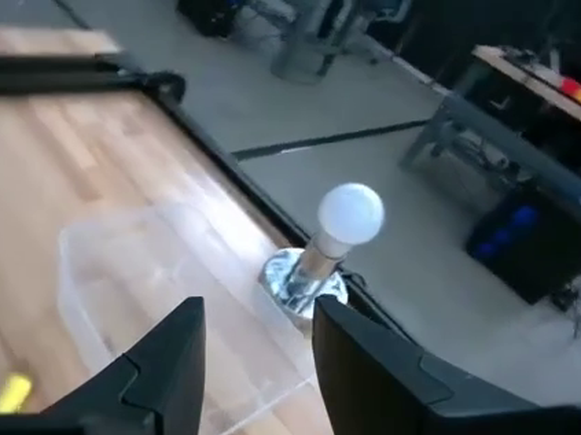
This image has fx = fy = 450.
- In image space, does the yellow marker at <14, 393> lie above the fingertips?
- No.
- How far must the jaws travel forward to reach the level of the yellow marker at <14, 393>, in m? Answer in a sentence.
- The along-axis distance from the fingertips to the yellow marker at <14, 393> works out to 0.156 m.
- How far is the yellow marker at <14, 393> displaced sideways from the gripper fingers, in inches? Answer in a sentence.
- Seen from the wrist camera, the yellow marker at <14, 393> is offset from the fingertips by 6.2 in left.
